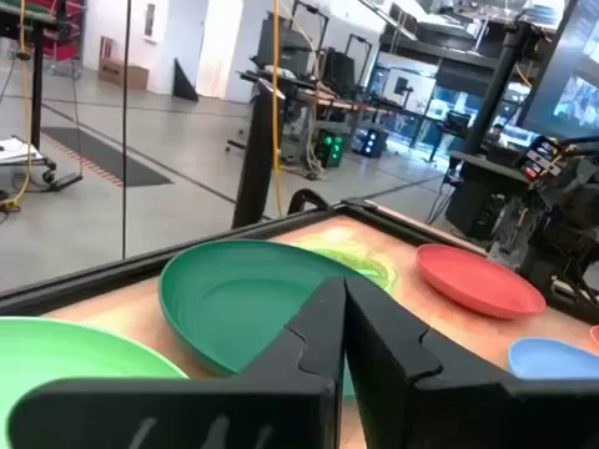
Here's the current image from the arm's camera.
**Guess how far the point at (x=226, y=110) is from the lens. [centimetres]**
About 634.8 centimetres from the camera.

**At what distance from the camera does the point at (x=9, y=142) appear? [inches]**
Depth: 107.2 inches.

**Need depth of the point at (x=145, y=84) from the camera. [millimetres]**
6229 millimetres from the camera.

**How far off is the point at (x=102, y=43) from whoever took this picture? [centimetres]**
The camera is 569.9 centimetres from the point at (x=102, y=43).

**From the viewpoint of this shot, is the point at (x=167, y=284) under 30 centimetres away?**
No.

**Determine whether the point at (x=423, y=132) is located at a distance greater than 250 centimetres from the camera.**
Yes.

